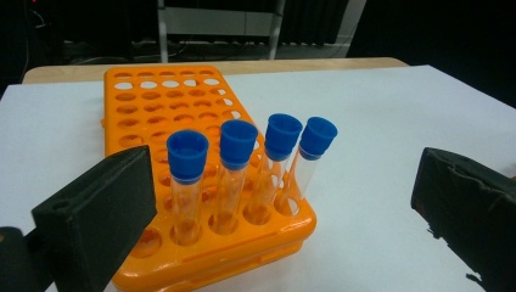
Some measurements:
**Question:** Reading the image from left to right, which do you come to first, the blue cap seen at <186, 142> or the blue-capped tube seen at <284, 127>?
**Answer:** the blue cap

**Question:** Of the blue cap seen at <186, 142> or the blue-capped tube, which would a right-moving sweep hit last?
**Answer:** the blue-capped tube

